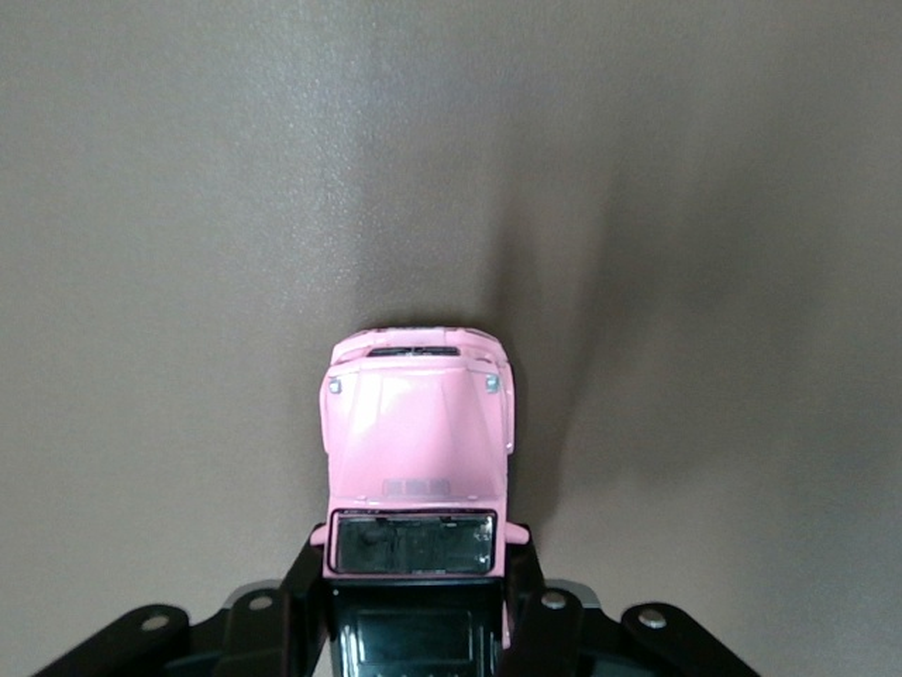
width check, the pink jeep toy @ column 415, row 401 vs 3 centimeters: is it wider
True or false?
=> True.
